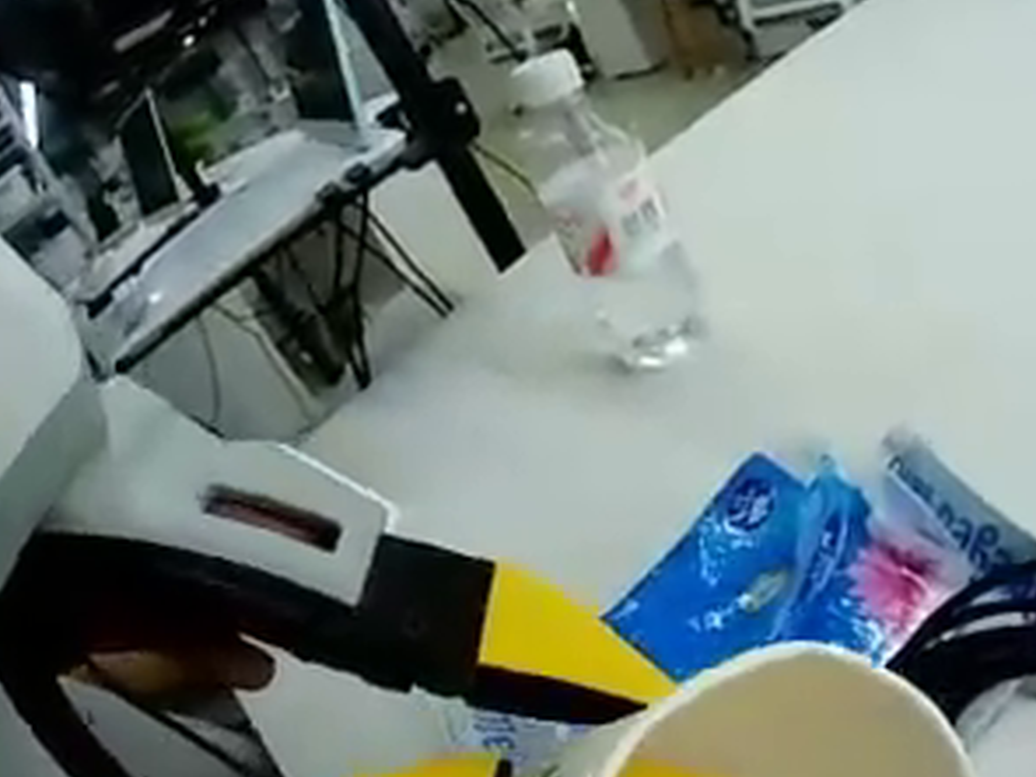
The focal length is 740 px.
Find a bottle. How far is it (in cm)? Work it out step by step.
Location: (600, 197)
Edge pixels: (558, 230), (657, 187)
Span in pixels = sqrt((657 - 558)**2 + (230 - 187)**2) = 108 px
Real span ~ 5.5 cm
Distance from the camera = focal length * real span / span in pixels = 740 * 5.5 / 108 = 37.7 cm
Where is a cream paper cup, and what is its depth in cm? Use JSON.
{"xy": [848, 775], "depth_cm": 11.1}
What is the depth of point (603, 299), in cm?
38.5
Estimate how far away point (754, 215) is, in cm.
49.2
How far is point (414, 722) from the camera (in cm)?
28.9
